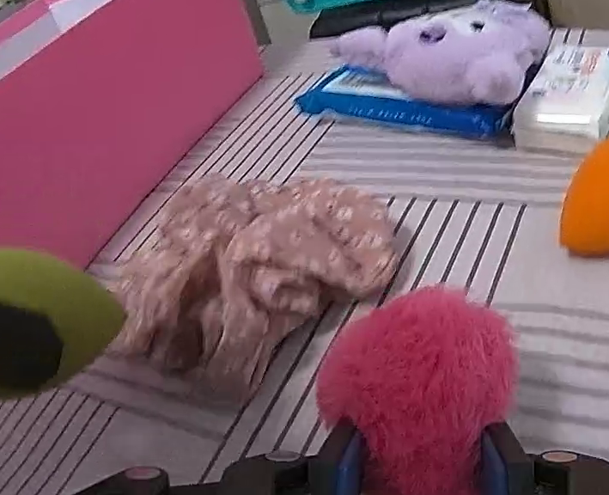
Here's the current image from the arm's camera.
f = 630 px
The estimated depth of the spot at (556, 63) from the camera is 29.9 cm.
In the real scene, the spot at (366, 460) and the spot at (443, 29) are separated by 22.8 cm, point to point.
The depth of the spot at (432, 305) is 14.3 cm.
